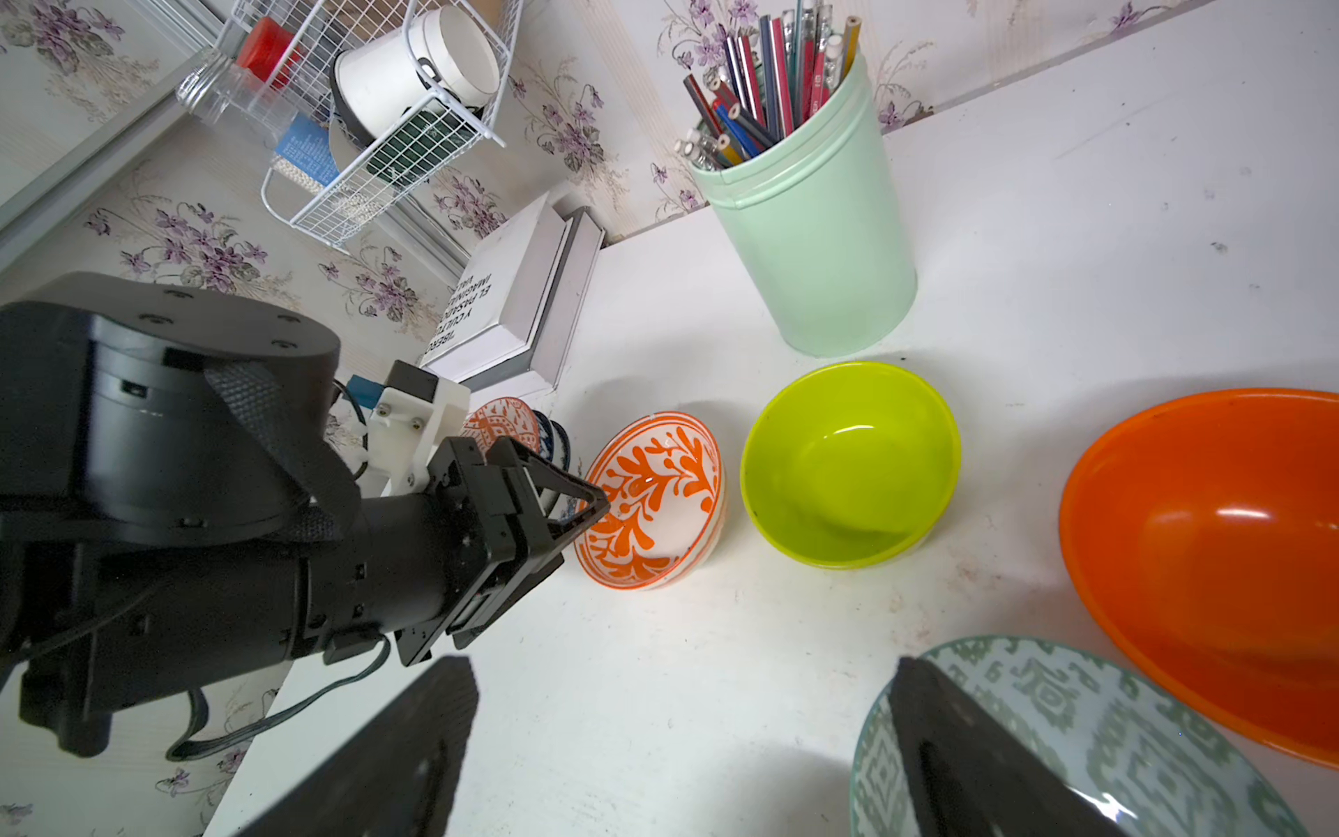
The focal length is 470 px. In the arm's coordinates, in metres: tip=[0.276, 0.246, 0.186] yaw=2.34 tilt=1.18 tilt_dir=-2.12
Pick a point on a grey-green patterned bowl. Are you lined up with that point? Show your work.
Grey-green patterned bowl: pixel (1088, 740)
Where the gripper would land if lowered vertically: (848, 739)
Error right in the image ~ 0.077 m
Error up in the image ~ -0.001 m
Image right, in the arm's axes = (cos(yaw), sin(yaw)) = (cos(2.34), sin(2.34)) = (-0.696, 0.718)
Image up, in the arm's axes = (-sin(yaw), cos(yaw)) = (-0.718, -0.696)
Move = error right * image right + error up * image up = 0.077 * (-0.696, 0.718) + (-0.001) * (-0.718, -0.696) = (-0.053, 0.056) m
New position = tip + move = (0.276, 0.246) + (-0.053, 0.056) = (0.223, 0.302) m
Distance to move = sqrt((-0.053)**2 + 0.056**2) = 0.077 m
Lined up (within 0.02 m)? 0.077 >= 0.02, so no
